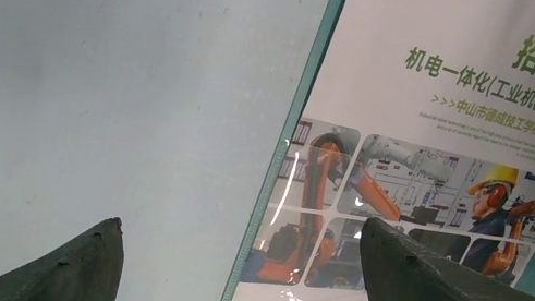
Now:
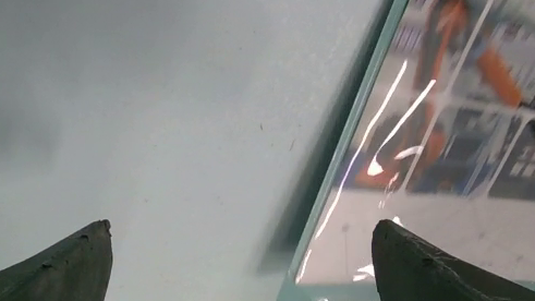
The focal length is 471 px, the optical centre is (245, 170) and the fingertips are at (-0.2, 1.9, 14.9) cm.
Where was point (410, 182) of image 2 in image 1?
[308, 277]
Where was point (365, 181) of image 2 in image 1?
[268, 276]
